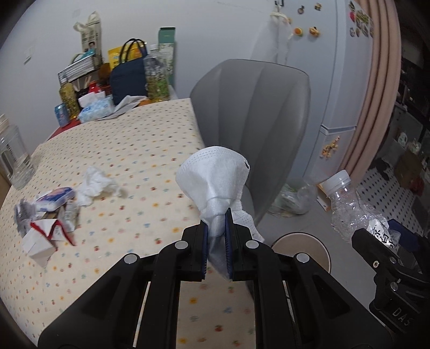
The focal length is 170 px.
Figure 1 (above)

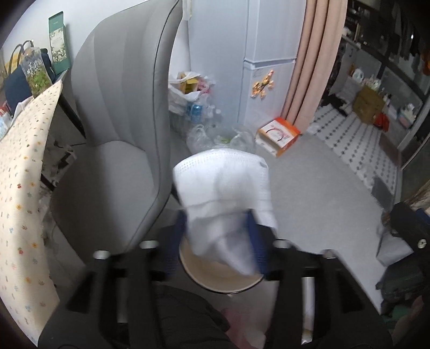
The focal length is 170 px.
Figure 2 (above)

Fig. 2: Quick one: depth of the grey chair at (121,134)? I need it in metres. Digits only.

0.511

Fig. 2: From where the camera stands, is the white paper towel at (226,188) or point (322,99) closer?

white paper towel at (226,188)

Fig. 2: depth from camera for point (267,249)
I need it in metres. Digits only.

0.074

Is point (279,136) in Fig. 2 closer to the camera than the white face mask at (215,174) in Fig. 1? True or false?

false

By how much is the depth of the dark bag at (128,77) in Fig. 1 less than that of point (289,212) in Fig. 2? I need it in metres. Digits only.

0.312

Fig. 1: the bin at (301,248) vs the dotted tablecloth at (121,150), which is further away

bin

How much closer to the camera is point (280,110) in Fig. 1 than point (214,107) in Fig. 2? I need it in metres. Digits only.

0.573

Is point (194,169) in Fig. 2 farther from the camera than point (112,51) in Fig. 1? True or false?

false

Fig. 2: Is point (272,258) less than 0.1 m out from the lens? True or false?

true

